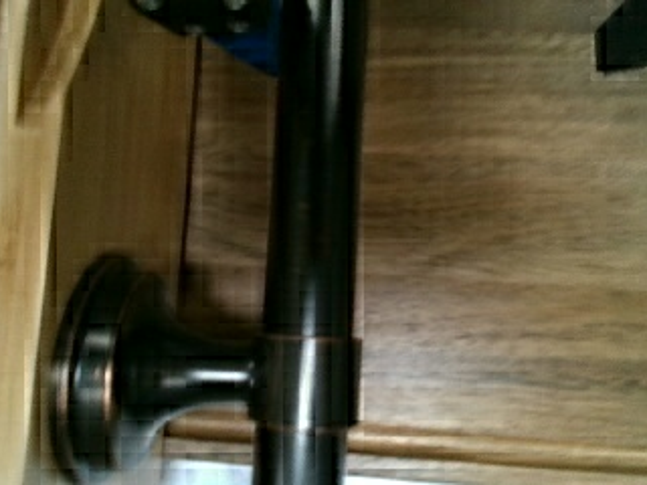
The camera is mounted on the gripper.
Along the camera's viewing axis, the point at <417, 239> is 21 centimetres out.
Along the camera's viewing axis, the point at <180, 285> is 21 centimetres out.
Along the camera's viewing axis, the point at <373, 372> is 21 centimetres out.
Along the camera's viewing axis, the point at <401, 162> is 21 centimetres out.
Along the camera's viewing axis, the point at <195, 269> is 21 centimetres out.
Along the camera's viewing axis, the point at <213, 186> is 22 centimetres out.
